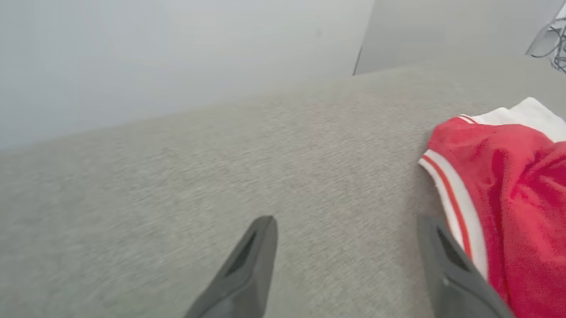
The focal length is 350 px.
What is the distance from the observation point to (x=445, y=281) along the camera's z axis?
0.075 metres

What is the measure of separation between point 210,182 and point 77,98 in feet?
0.875

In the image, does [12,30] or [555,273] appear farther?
[12,30]

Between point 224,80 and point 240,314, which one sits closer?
point 240,314

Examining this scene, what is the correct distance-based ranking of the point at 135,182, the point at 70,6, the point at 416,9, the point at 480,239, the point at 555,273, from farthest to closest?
the point at 416,9
the point at 70,6
the point at 135,182
the point at 480,239
the point at 555,273

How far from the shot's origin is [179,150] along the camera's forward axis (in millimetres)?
242

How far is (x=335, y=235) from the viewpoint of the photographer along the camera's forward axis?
19.9 cm

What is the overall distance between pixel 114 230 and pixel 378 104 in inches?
9.44

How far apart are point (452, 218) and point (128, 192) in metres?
0.177

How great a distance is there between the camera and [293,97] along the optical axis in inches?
12.57

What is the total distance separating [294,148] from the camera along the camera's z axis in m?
0.257

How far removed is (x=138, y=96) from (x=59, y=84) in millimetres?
76

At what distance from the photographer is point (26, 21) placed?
0.352 m

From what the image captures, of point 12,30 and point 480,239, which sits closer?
point 480,239

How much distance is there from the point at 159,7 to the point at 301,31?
19.6cm

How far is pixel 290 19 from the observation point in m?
0.504

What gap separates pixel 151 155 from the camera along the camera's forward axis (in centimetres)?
23.4

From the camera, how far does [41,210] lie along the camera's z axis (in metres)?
0.194

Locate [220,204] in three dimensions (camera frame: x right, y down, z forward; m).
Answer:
(-0.034, 0.026, 0.208)

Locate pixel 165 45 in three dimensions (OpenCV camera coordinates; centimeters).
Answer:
(-12.6, -12.4, 43.1)

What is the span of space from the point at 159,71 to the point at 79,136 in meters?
0.221

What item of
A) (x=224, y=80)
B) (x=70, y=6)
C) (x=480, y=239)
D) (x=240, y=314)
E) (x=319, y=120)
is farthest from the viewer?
(x=224, y=80)

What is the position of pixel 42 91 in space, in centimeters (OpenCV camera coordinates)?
(-23.1, -6.4, 39.2)
